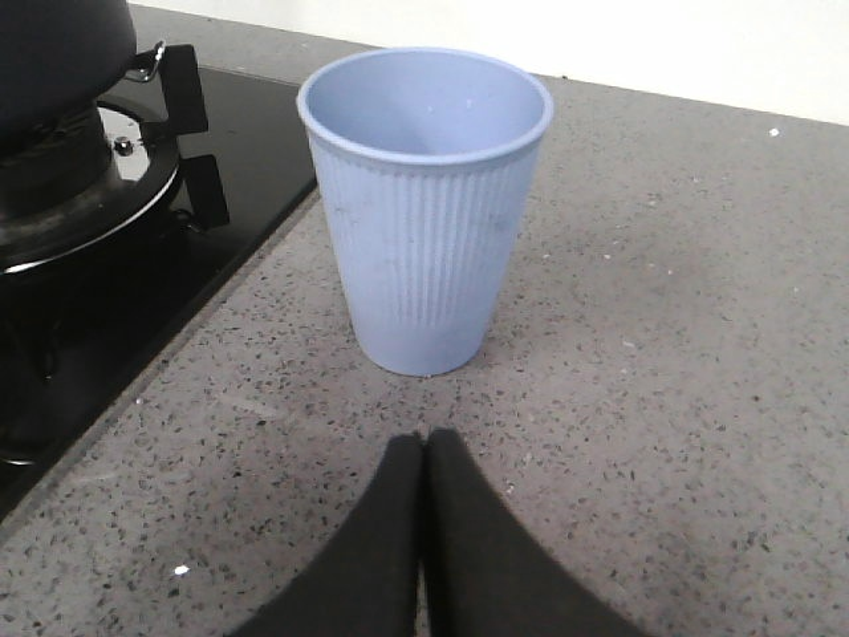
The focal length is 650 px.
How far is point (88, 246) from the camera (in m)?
0.303
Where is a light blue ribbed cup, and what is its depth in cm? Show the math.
Location: (426, 136)
Edge pixels: (410, 48), (483, 336)
Apparent span = √((483 - 410)² + (336 - 48)²) = 297 px
True span ≈ 11.2 cm
Depth = focal length × true span / apparent span = 650 × 11.2 / 297 = 24.5 cm
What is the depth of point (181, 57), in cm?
34.1
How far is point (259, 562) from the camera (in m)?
0.203
